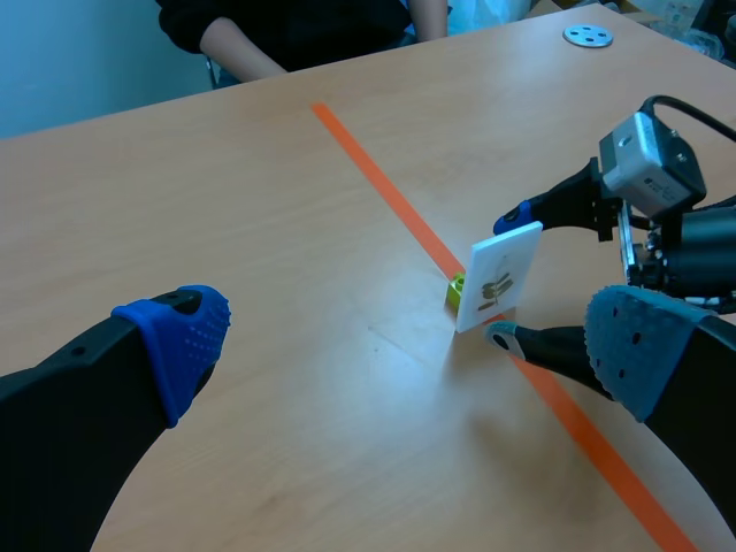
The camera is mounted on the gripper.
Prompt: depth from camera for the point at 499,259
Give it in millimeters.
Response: about 315 mm

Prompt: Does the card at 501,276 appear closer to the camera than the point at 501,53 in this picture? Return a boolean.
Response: true

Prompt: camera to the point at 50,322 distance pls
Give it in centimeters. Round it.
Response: about 37 cm

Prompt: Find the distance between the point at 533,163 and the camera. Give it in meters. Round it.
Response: about 0.51 m

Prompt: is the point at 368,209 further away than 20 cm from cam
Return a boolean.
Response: true

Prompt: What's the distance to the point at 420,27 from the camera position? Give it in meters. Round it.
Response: about 0.96 m

